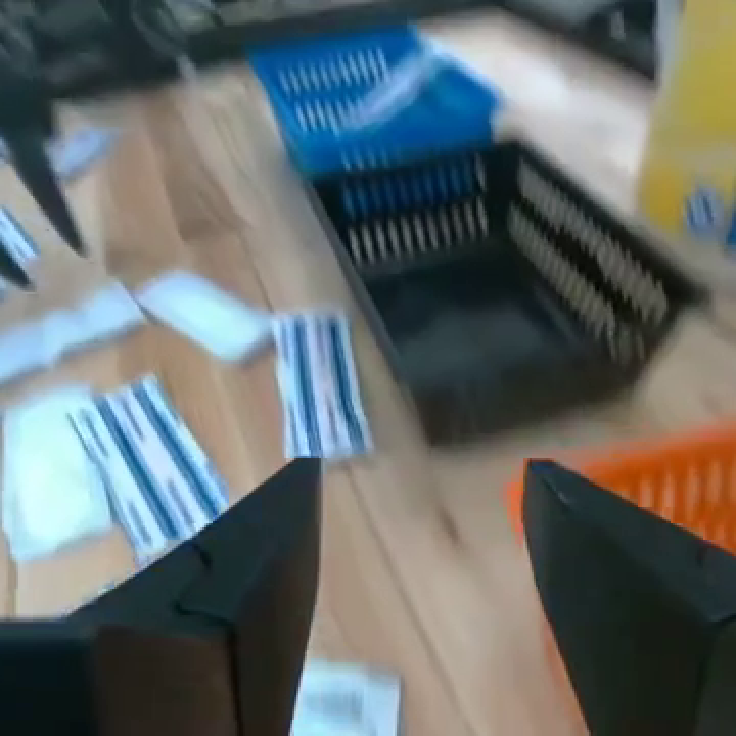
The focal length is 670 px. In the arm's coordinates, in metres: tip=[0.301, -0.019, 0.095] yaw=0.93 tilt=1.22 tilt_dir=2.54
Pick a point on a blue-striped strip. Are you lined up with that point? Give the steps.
Blue-striped strip: pixel (317, 379)
Where the gripper would land if lowered straight down: below the picture
Offset right in the picture ≈ -0.040 m
Offset up in the picture ≈ 0.142 m
Picture right, in the arm's axes = (cos(yaw), sin(yaw)) = (cos(0.93), sin(0.93)) = (0.598, 0.802)
Picture up, in the arm's axes = (-sin(yaw), cos(yaw)) = (-0.802, 0.598)
Move = offset right × picture right + offset up × picture up = -0.040 × (0.598, 0.802) + 0.142 × (-0.802, 0.598) = (-0.138, 0.053) m
Target = tip + move = (0.301, -0.019) + (-0.138, 0.053) = (0.163, 0.034) m
Length of the move = √((-0.138)² + 0.053²) = 0.148 m
Lined up (within 0.02 m)? 0.148 ≥ 0.02, so no
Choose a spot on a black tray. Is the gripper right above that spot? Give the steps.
Black tray: pixel (501, 287)
Where the gripper would land if lowered straight down: below the picture
Offset right in the picture ≈ 0.046 m
Offset up in the picture ≈ 0.199 m
Picture right, in the arm's axes = (cos(yaw), sin(yaw)) = (cos(0.93), sin(0.93)) = (0.598, 0.802)
Picture up, in the arm's axes = (-sin(yaw), cos(yaw)) = (-0.802, 0.598)
Move = offset right × picture right + offset up × picture up = 0.046 × (0.598, 0.802) + 0.199 × (-0.802, 0.598) = (-0.132, 0.156) m
Target = tip + move = (0.301, -0.019) + (-0.132, 0.156) = (0.169, 0.137) m
Length of the move = √((-0.132)² + 0.156²) = 0.204 m
Lined up (within 0.02 m)? 0.204 ≥ 0.02, so no
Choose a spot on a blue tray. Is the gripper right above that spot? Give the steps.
Blue tray: pixel (371, 93)
Where the gripper would land if lowered straight down: below the picture
Offset right in the picture ≈ -0.014 m
Offset up in the picture ≈ 0.405 m
Picture right, in the arm's axes = (cos(yaw), sin(yaw)) = (cos(0.93), sin(0.93)) = (0.598, 0.802)
Picture up, in the arm's axes = (-sin(yaw), cos(yaw)) = (-0.802, 0.598)
Move = offset right × picture right + offset up × picture up = -0.014 × (0.598, 0.802) + 0.405 × (-0.802, 0.598) = (-0.333, 0.231) m
Target = tip + move = (0.301, -0.019) + (-0.333, 0.231) = (-0.032, 0.212) m
Length of the move = √((-0.333)² + 0.231²) = 0.405 m
Lined up (within 0.02 m)? 0.405 ≥ 0.02, so no
